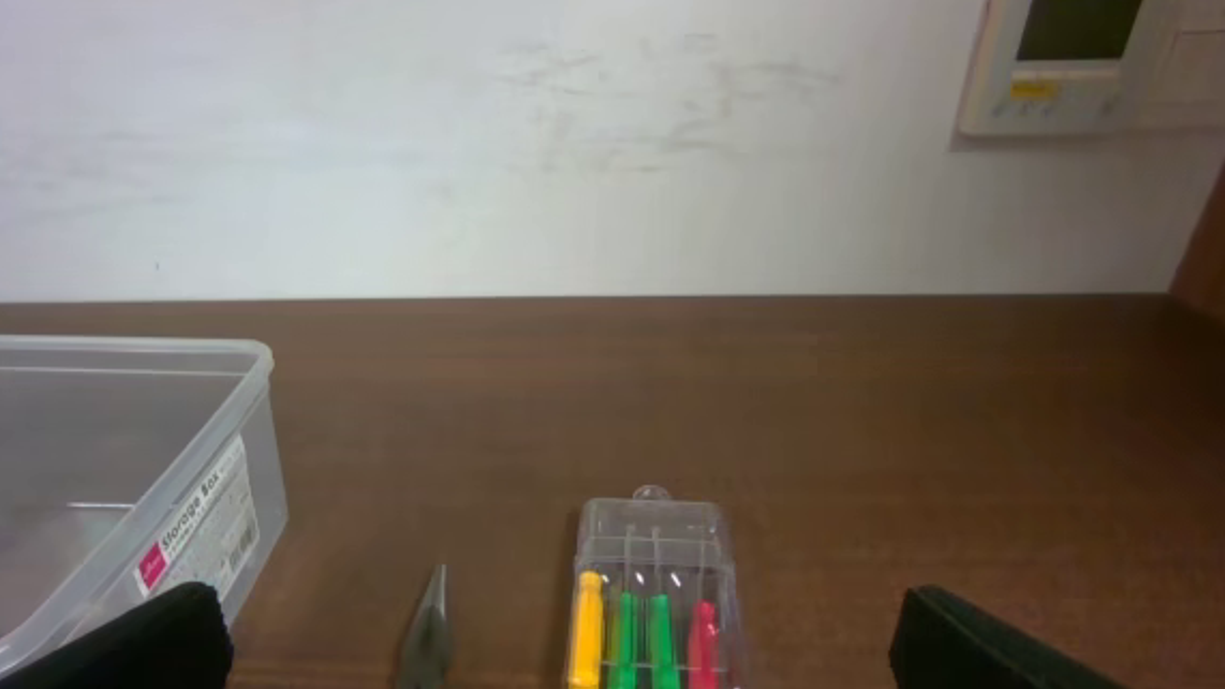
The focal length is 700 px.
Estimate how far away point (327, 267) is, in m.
0.621
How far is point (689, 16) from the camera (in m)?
0.519
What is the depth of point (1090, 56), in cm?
52.1
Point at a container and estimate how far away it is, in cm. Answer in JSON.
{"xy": [657, 636], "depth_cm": 30.0}
